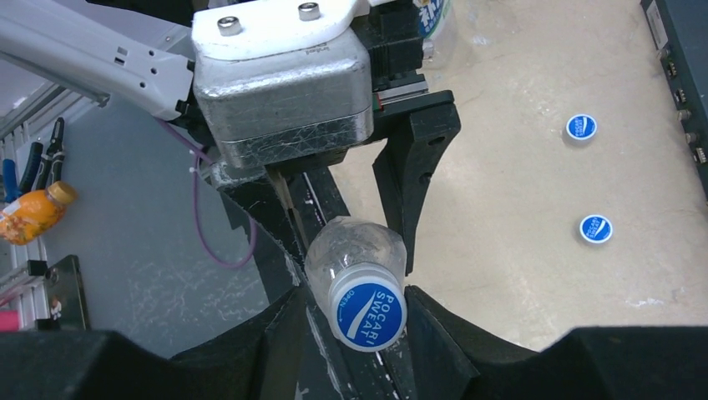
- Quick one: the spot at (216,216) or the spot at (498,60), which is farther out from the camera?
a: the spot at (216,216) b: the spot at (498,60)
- a
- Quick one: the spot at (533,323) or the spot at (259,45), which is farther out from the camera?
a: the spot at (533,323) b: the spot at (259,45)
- a
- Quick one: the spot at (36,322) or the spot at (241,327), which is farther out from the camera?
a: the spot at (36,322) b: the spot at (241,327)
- a
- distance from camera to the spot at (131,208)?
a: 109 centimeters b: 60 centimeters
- b
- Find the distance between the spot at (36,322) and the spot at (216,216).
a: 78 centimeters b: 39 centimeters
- b
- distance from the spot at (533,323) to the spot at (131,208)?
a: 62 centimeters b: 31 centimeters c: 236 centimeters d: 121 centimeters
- a
